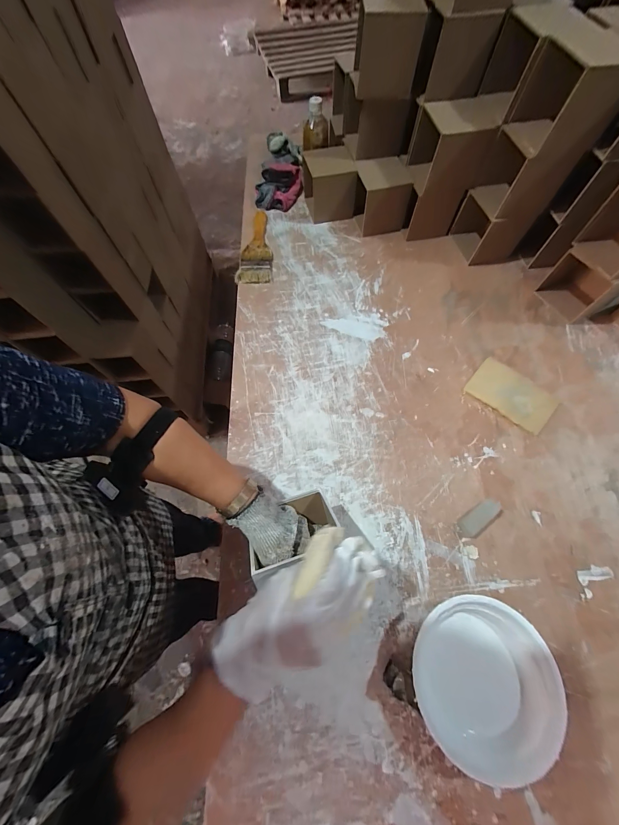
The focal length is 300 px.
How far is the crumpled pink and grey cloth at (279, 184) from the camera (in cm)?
82.0
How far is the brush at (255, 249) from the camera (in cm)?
74.2
